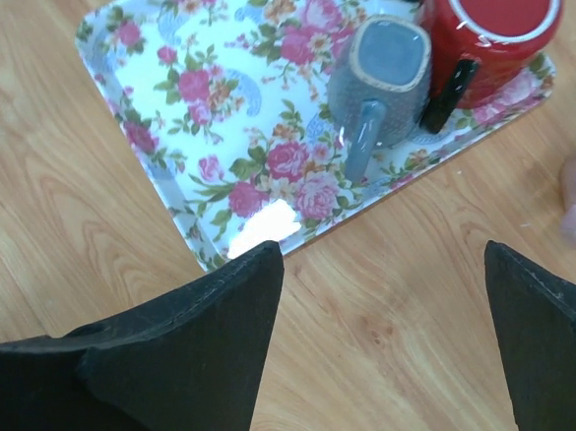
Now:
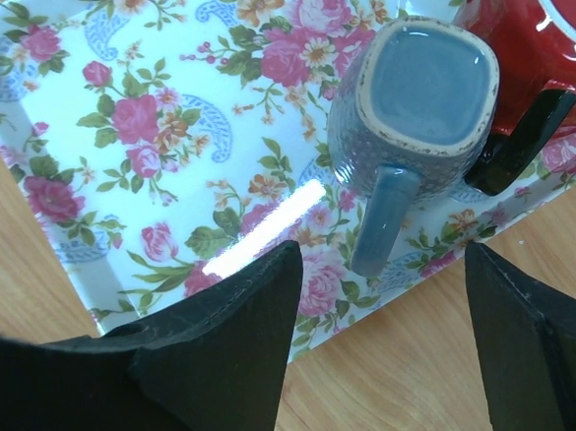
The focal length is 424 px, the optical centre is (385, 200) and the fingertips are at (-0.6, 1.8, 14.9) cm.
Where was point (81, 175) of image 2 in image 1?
[156, 123]
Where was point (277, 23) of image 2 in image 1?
[291, 22]
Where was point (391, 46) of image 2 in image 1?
[368, 31]
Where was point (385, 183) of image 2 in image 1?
[366, 111]
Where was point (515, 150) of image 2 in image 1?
[447, 99]
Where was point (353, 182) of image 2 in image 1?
[344, 128]
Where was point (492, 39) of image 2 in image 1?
[431, 31]
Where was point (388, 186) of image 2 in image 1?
[367, 113]
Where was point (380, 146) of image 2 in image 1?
[363, 86]
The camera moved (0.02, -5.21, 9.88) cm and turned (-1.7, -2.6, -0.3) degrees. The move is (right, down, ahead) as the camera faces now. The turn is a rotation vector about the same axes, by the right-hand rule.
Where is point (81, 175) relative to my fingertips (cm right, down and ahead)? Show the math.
Same point in image 1: (156, 123)
Lens distortion: small
Corrected for the turn = (156, 123) rotated by (1.7, 2.6, 0.3) degrees = (179, 111)
Parallax in x = 179 − 81 = 98 px
Pixels from centre = 179 − 385 = -206 px
Depth = (focal length × move right − pixels from centre × move ahead) ÷ parallax = (424 × 0.02 − (-206) × 9.88) ÷ 98 = (8.48 − (-2035.28)) ÷ 98 = 2043.76 ÷ 98 = 20.9 cm
Right of the camera ≈ -15.2 cm
Down from the camera ≈ -1.2 cm
Offset = (right, down, depth) − fingertips = (-15.2, -1.2, 20.9) − (-0.6, 1.8, 14.9) = (-14.6, -3.0, 6.0) cm
Would closing now pinch that exact spot? no
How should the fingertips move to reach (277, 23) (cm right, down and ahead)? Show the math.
Same point in image 1: (291, 22)
Lens distortion: small
Corrected for the turn = (291, 22) rotated by (1.7, 2.6, 0.3) degrees = (311, 8)
Parallax in x = 311 − 277 = 34 px
Pixels from centre = 311 − 385 = -74 px
Depth = (focal length × move right − pixels from centre × move ahead) ÷ parallax = (424 × 0.02 − (-74) × 9.88) ÷ 34 = (8.48 − (-731.12)) ÷ 34 = 739.6 ÷ 34 = 21.8 cm
Right of the camera = (x − centre x) × depth ÷ focal length = (277 − 385) × 21.8 ÷ 424 = -5.6 cm
Down from the camera = (y − centre y) × depth ÷ focal length = (23 − 200) × 21.8 ÷ 424 = -9.1 cm
Offset = (right, down, depth) − fingertips = (-5.6, -9.1, 21.8) − (-0.6, 1.8, 14.9) = (-5.0, -10.9, 6.9) cm
Would closing now pinch that exact spot? no
